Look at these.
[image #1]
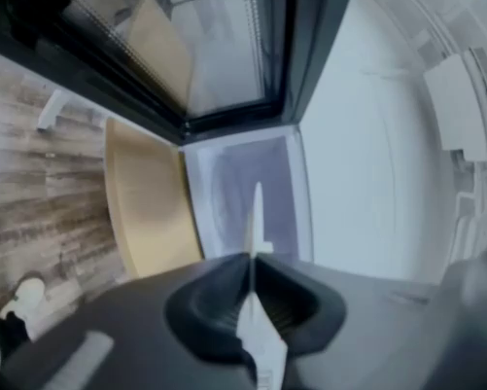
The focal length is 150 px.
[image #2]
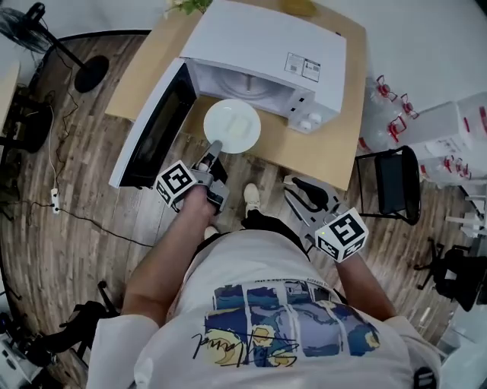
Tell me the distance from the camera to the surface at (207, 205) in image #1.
28.8 centimeters
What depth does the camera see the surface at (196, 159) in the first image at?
27.8 centimeters
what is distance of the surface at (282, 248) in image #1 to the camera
31.4 centimeters
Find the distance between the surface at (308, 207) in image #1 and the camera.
26.3 centimeters
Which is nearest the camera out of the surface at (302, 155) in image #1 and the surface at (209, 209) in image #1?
the surface at (302, 155) in image #1
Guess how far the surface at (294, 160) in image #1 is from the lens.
25.4 centimeters
